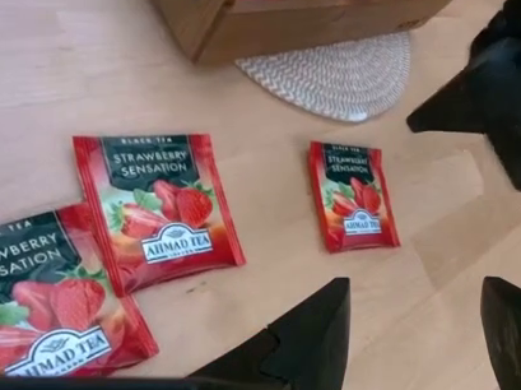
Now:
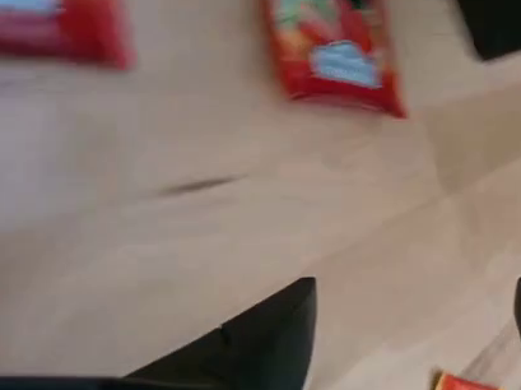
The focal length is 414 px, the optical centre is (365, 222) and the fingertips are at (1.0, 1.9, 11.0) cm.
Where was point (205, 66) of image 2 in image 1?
[286, 248]
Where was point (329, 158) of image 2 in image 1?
[355, 285]
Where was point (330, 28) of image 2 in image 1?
[351, 204]
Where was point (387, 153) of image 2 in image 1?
[391, 272]
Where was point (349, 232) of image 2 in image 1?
[373, 331]
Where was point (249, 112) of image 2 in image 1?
[309, 267]
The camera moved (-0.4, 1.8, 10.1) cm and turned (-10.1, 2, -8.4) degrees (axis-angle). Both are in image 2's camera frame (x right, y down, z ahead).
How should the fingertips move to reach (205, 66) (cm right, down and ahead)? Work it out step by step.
Same point in image 1: (286, 248)
Lens distortion: small
With the camera's turn undone = (286, 248) rotated by (10.1, -2, 8.4) degrees = (273, 162)
Disparity in y = 162 - 66 = 96 px
Pixels from centre = 162 - 222 = -60 px
Depth = (focal length * move down - pixels from centre * move ahead) / disparity = (414 * 1.8 - (-60) * 10.1) / 96 = (745.2 - (-606)) / 96 = 1351.2 / 96 = 14.1 cm
Right of the camera = (x - centre x) * depth / focal length = (205 - 365) * 14.1 / 414 = -5.4 cm
Down from the camera = (y - centre y) * depth / focal length = (66 - 222) * 14.1 / 414 = -5.3 cm
Offset = (right, down, depth) - fingertips = (-5.4, -5.3, 14.1) - (1.0, 1.9, 11.0) = (-6.4, -7.2, 3.1) cm
Would the fingertips close on that exact spot? no
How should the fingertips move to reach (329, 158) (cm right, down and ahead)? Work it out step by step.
Same point in image 1: (355, 285)
Lens distortion: small
With the camera's turn undone = (355, 285) rotated by (10.1, -2, 8.4) degrees = (337, 209)
Disparity in y = 209 - 158 = 51 px
Pixels from centre = 209 - 222 = -13 px
Depth = (focal length * move down - pixels from centre * move ahead) / disparity = (414 * 1.8 - (-13) * 10.1) / 51 = (745.2 - (-131.3)) / 51 = 876.5 / 51 = 17.2 cm
Right of the camera = (x - centre x) * depth / focal length = (329 - 365) * 17.2 / 414 = -1.5 cm
Down from the camera = (y - centre y) * depth / focal length = (158 - 222) * 17.2 / 414 = -2.7 cm
Offset = (right, down, depth) - fingertips = (-1.5, -2.7, 17.2) - (1.0, 1.9, 11.0) = (-2.5, -4.6, 6.2) cm
Would the fingertips close on that exact spot? no
